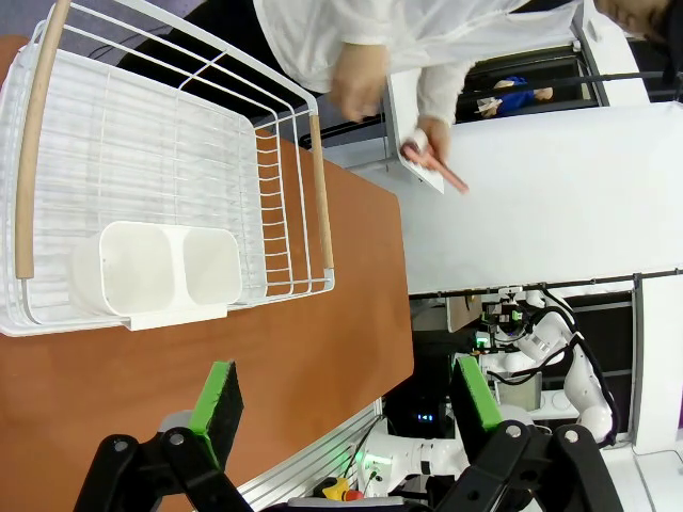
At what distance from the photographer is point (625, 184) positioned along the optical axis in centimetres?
162.6

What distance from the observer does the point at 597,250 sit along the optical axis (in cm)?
170.8

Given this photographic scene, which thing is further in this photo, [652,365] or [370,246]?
[652,365]

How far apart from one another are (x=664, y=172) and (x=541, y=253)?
2.907ft

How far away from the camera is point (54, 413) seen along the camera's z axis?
0.297 metres

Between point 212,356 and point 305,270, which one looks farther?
point 305,270

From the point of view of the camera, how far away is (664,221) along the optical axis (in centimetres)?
153.6

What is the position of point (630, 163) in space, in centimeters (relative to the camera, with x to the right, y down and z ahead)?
(154.4, -52.4, 161.3)

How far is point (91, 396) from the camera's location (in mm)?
341

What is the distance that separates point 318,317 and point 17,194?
618 mm

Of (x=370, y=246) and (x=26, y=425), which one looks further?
(x=370, y=246)

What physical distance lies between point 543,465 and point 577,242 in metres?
2.041

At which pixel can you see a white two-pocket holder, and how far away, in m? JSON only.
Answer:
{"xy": [161, 268], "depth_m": 0.327}

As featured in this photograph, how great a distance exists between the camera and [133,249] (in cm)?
33.1

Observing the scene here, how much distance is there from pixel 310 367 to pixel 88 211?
0.487 m

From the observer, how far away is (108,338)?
0.375 meters

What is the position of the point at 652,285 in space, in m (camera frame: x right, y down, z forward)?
(2.406, 0.182, 2.298)

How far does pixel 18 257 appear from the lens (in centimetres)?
19.5
